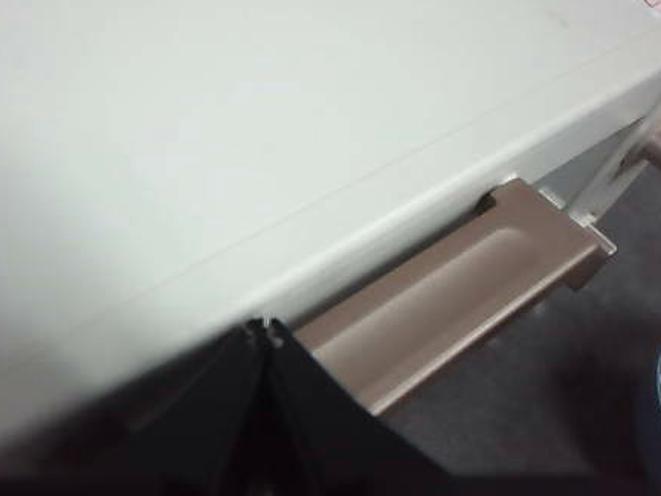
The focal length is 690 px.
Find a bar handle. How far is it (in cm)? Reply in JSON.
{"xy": [449, 302], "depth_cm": 15.8}
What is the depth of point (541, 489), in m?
0.056
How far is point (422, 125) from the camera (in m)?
0.174
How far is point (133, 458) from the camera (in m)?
0.082
